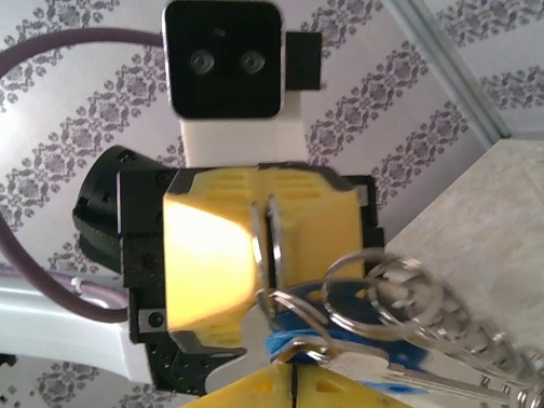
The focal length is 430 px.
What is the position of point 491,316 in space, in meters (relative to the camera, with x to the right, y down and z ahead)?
(0.238, 0.122, 0.441)

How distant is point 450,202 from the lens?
688 millimetres

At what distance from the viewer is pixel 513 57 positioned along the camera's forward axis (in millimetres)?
618

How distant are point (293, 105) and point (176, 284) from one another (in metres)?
0.096

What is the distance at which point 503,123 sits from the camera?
0.752 m

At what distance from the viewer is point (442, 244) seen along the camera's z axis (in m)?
0.614

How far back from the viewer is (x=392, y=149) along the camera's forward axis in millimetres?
768

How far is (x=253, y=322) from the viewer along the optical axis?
0.296 feet

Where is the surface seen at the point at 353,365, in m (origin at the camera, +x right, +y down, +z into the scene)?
(0.017, 0.034, 0.087)

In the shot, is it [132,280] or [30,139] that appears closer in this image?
[132,280]

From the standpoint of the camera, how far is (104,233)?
0.751 feet

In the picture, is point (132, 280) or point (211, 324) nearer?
point (211, 324)

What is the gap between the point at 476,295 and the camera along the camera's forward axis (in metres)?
0.481

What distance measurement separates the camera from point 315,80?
0.171 m

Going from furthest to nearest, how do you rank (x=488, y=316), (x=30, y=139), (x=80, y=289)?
1. (x=30, y=139)
2. (x=488, y=316)
3. (x=80, y=289)

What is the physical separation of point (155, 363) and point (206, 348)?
0.167 meters

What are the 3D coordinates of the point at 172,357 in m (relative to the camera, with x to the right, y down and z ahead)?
(-0.061, 0.094, 0.257)

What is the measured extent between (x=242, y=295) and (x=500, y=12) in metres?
0.653

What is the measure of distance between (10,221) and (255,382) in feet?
2.478

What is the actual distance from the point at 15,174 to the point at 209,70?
66.2cm

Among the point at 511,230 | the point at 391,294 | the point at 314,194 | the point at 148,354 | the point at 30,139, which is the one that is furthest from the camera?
the point at 30,139

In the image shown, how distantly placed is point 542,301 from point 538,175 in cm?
23.7

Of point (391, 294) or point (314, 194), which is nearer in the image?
point (391, 294)
